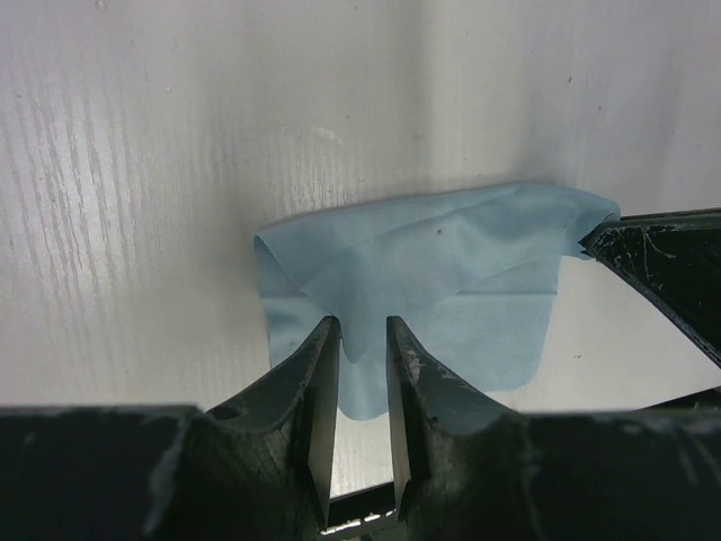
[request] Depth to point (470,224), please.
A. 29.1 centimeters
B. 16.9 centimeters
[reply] B.
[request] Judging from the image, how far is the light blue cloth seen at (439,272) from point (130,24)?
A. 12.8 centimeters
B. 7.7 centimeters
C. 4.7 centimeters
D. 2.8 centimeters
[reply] A.
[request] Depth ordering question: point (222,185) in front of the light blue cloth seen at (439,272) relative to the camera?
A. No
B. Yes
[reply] B.
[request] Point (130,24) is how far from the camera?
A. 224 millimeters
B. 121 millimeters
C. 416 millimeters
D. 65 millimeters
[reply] B.
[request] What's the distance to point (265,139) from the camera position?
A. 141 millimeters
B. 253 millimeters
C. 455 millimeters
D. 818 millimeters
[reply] A.
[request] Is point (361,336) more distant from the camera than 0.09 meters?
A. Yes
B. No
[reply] A.
